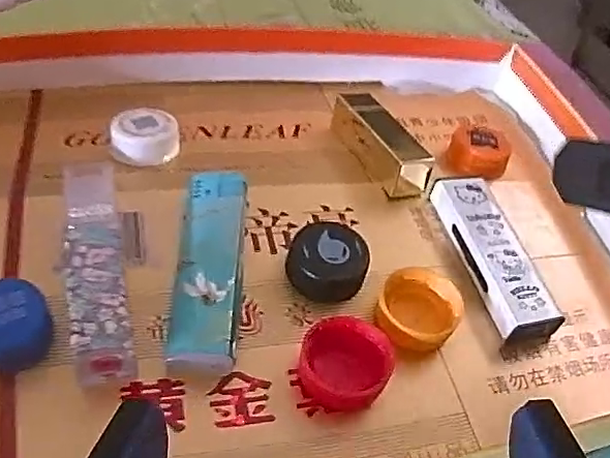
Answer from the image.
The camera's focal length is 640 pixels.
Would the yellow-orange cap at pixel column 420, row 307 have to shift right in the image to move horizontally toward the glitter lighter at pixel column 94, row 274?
no
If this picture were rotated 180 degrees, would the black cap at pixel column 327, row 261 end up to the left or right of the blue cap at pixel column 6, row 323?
left
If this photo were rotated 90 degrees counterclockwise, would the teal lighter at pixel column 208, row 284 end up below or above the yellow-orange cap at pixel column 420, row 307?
below
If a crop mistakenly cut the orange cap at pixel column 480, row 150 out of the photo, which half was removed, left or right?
right
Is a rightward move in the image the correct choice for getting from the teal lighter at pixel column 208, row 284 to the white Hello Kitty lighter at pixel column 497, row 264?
yes
